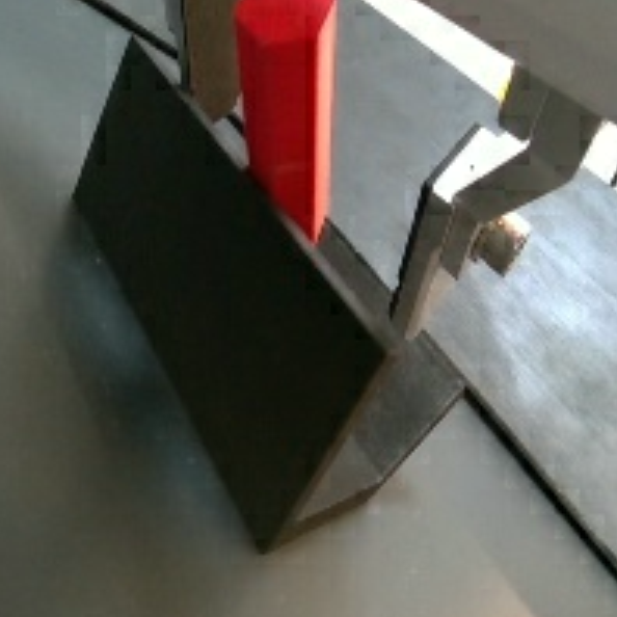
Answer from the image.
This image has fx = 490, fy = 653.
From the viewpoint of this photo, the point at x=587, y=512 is 0.287 meters away.
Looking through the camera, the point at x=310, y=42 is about 0.101 meters away.
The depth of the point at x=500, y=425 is 0.312 meters.
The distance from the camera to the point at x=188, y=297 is 0.134 meters.
